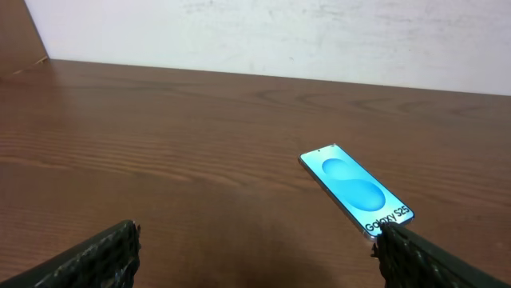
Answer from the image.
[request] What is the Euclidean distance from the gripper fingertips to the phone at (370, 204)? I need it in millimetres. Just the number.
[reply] 249
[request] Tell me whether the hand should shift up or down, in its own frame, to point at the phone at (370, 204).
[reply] down
